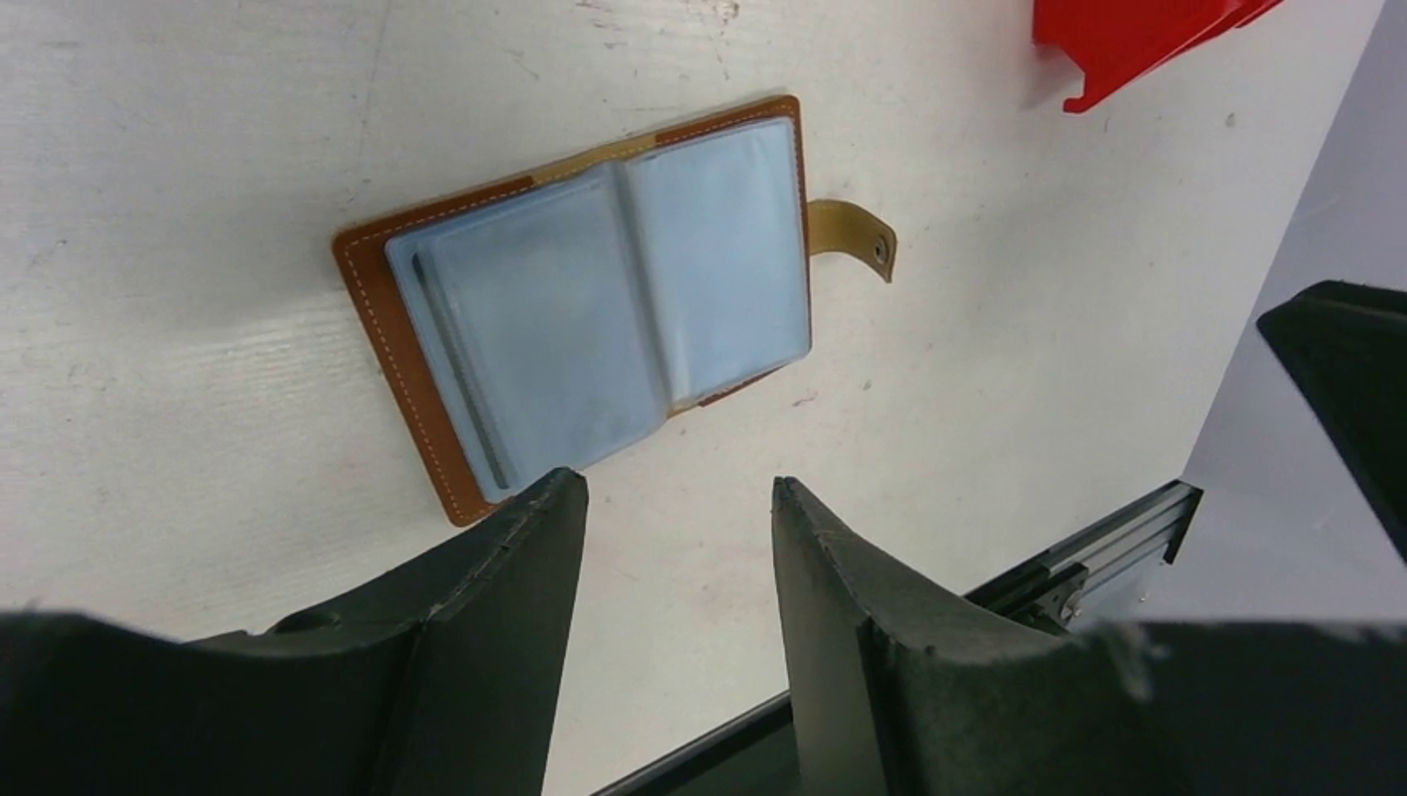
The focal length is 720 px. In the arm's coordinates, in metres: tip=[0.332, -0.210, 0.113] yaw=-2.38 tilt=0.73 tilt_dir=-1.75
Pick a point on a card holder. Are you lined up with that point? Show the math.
Card holder: at (583, 297)
Spot straight below the gripper: (507, 346)
Offset right in the image ≈ 0.026 m
Offset up in the image ≈ 0.010 m
Image right, in the arm's axes = (cos(yaw), sin(yaw)) = (cos(-2.38), sin(-2.38)) = (-0.724, -0.690)
Image up, in the arm's axes = (-sin(yaw), cos(yaw)) = (0.690, -0.724)
Move = offset right × image right + offset up × image up = 0.026 × (-0.724, -0.690) + 0.010 × (0.690, -0.724) = (-0.012, -0.025) m
Goal = tip + move = (0.332, -0.210) + (-0.012, -0.025) = (0.320, -0.235) m
Distance to move = √((-0.012)² + (-0.025)²) = 0.028 m
Lined up (within 0.02 m)? 0.028 ≥ 0.02, so no
